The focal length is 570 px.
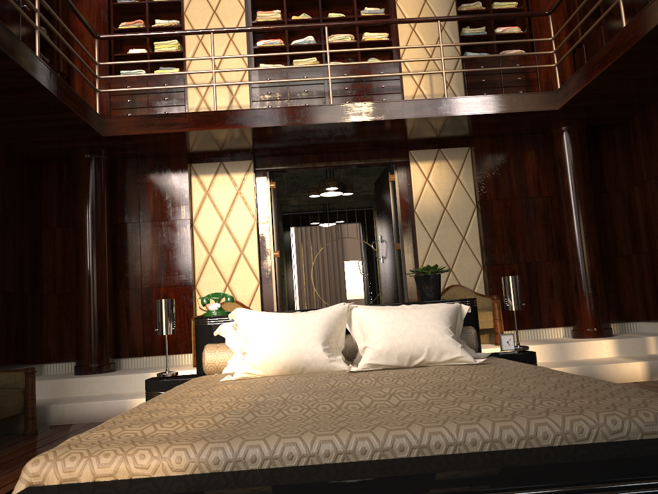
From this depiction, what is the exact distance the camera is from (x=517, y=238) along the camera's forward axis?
209 inches

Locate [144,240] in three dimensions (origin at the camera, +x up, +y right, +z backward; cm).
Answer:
(6, -169, -522)

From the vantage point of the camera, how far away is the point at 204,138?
4900 mm

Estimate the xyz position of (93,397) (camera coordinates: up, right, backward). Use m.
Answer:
(-1.12, -1.75, -4.23)

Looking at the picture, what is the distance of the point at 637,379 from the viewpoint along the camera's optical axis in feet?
13.4

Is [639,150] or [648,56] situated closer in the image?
[648,56]

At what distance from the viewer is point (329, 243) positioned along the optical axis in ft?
23.9

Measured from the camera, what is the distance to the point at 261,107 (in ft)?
18.3

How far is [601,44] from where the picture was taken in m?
5.18

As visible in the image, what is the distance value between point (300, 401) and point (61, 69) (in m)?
4.96

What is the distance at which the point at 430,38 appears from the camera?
5625 millimetres

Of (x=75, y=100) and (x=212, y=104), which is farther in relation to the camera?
(x=212, y=104)

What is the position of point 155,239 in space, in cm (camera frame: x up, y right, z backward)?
(7, -159, -522)

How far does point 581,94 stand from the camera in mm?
4478

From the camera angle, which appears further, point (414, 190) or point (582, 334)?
point (414, 190)

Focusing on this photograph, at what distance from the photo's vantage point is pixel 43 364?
5.08 meters

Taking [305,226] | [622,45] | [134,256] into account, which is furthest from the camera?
[305,226]

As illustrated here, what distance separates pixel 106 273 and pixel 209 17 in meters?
2.68

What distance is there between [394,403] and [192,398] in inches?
28.0

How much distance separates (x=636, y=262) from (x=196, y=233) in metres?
4.06

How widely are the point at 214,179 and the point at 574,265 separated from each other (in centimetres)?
336

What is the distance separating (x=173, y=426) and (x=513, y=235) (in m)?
4.52

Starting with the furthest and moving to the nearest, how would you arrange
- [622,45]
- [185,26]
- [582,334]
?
[185,26] > [582,334] > [622,45]
